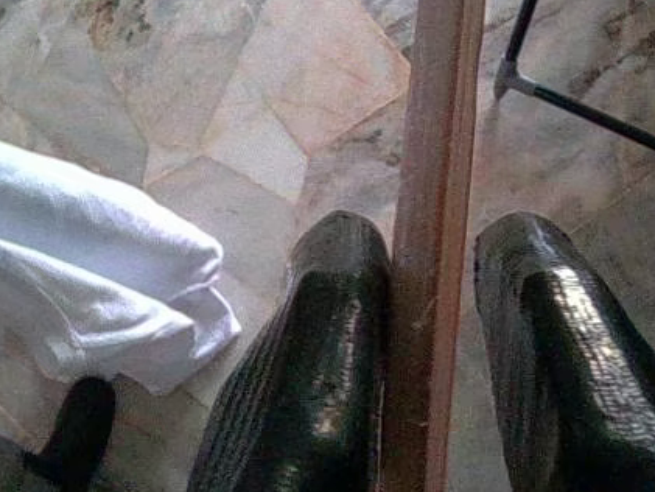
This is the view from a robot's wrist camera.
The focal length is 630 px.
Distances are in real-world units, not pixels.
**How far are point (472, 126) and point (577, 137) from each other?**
roughly 767 mm

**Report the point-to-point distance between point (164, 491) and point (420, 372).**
roughly 760 mm

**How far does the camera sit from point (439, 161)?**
roughly 91 mm

